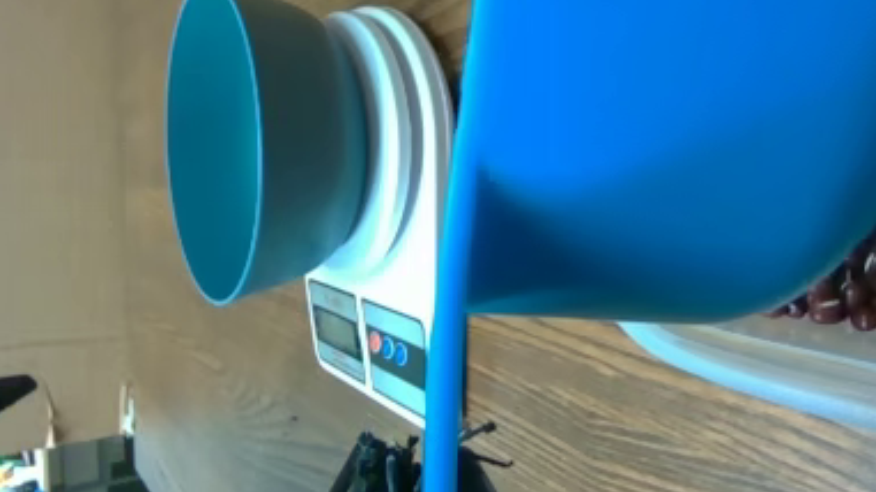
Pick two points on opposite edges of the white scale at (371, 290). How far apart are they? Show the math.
Actual size ~ 21.9 cm
Edges: (365, 391), (395, 11)
Apparent size = sqrt((395 - 365)**2 + (391 - 11)**2) = 381 px
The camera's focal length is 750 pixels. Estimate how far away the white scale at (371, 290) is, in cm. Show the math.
Distance = focal length * actual size / apparent size = 750 * 21.9 / 381 = 43.1 cm
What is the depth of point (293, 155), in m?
0.320
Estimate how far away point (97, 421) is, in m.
1.136
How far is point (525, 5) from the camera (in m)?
0.087
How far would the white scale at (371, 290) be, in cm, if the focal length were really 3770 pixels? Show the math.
Distance = focal length * actual size / apparent size = 3770 * 21.9 / 381 = 216.7 cm
